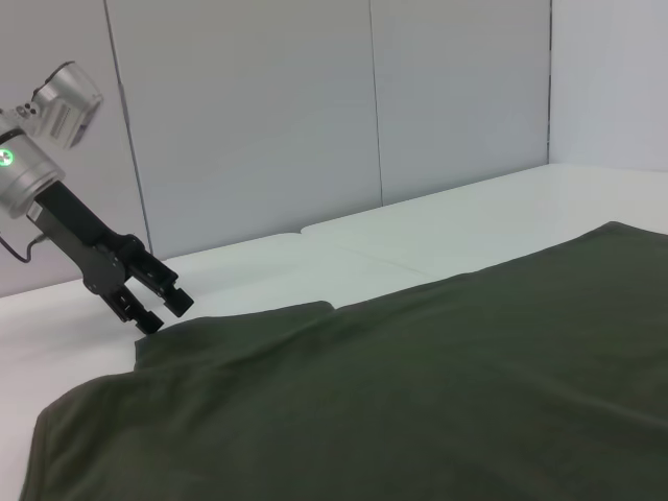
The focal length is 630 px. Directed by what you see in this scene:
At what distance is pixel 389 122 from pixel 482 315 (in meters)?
0.532

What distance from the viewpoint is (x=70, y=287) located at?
0.771 m

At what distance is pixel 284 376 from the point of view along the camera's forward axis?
0.472 m

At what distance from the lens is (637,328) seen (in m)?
0.514

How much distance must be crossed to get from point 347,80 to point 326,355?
57.8cm

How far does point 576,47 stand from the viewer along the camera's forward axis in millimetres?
1121

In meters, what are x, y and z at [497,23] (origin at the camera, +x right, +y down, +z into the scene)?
(0.270, -0.393, 1.095)

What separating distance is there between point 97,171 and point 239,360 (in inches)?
16.33

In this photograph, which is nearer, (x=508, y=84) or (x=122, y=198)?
(x=122, y=198)

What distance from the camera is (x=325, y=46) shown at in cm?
93.4

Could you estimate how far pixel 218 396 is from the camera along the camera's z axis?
458 millimetres

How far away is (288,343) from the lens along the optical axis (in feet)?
1.714

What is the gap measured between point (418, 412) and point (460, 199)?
653 mm

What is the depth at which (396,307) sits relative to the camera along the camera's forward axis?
600 mm

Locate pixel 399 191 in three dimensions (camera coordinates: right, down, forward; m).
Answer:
(0.100, -0.102, 1.062)

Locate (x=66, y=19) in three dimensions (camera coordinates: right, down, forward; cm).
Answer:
(-31.9, -27.2, 74.5)

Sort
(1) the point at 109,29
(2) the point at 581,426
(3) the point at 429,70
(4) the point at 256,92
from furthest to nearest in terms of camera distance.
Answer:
(3) the point at 429,70 → (4) the point at 256,92 → (1) the point at 109,29 → (2) the point at 581,426

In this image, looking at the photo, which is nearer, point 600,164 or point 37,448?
point 37,448

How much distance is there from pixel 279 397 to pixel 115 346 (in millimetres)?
220

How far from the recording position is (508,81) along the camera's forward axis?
1134mm

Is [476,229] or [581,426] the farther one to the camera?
[476,229]

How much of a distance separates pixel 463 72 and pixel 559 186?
25.1 cm

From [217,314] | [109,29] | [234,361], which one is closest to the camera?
[234,361]
